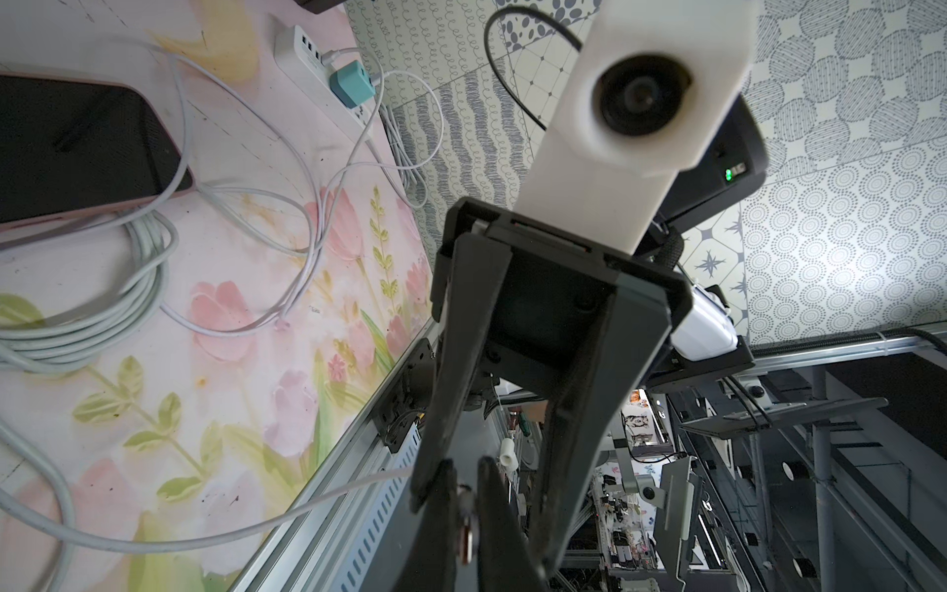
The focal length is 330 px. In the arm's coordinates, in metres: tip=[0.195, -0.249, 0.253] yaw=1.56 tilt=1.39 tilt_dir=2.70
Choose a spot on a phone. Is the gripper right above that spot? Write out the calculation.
Phone: pixel (90, 157)
Spot straight below the gripper: (467, 476)
Offset right in the picture ≈ -0.081 m
Offset up in the picture ≈ 0.166 m
Picture right, in the arm's axes = (cos(yaw), sin(yaw)) = (cos(1.56), sin(1.56)) = (0.011, 1.000)
Picture up, in the arm's axes = (-sin(yaw), cos(yaw)) = (-1.000, 0.011)
Move = offset right × picture right + offset up × picture up = -0.081 × (0.011, 1.000) + 0.166 × (-1.000, 0.011) = (-0.167, -0.079) m
New position = tip + move = (0.195, -0.249) + (-0.167, -0.079) = (0.028, -0.328) m
Distance to move = √((-0.167)² + (-0.079)²) = 0.185 m
Lined up (within 0.02 m)? 0.185 ≥ 0.02, so no
